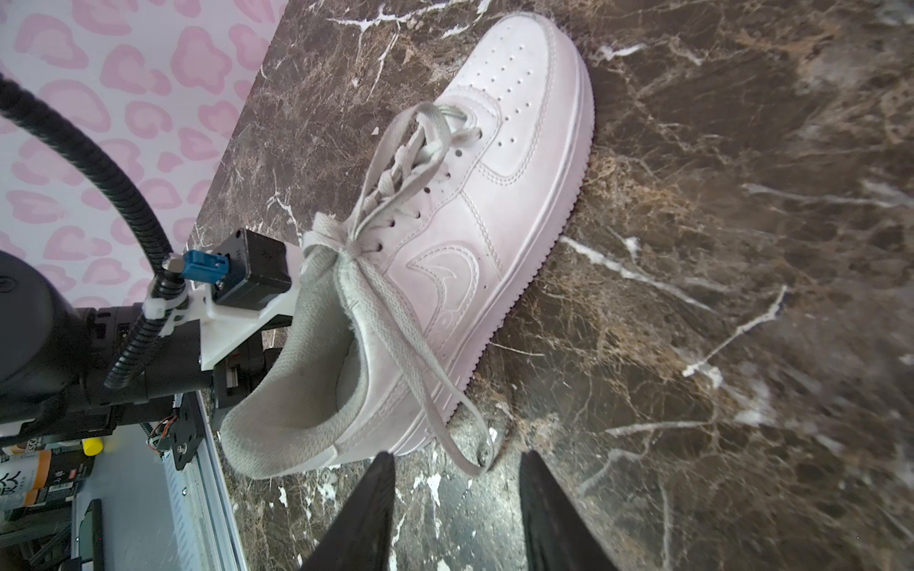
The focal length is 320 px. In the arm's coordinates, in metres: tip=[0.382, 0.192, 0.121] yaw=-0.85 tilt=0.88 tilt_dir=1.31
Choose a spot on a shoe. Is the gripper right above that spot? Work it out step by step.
Shoe: at (417, 272)
Spot straight below the gripper: (559, 417)
Offset right in the image: about -0.043 m
Offset up in the image: about 0.071 m
Image right, in the arm's axes = (cos(yaw), sin(yaw)) = (cos(-0.85), sin(-0.85)) = (0.660, -0.751)
Image up, in the arm's axes = (-sin(yaw), cos(yaw)) = (0.751, 0.660)
Move = offset right * image right + offset up * image up = -0.043 * (0.660, -0.751) + 0.071 * (0.751, 0.660) = (0.025, 0.079) m
Target = tip + move = (0.382, 0.192) + (0.025, 0.079) = (0.407, 0.271) m
Distance to move = sqrt(0.025^2 + 0.079^2) = 0.083 m
Lined up (within 0.02 m)? 0.083 >= 0.02, so no
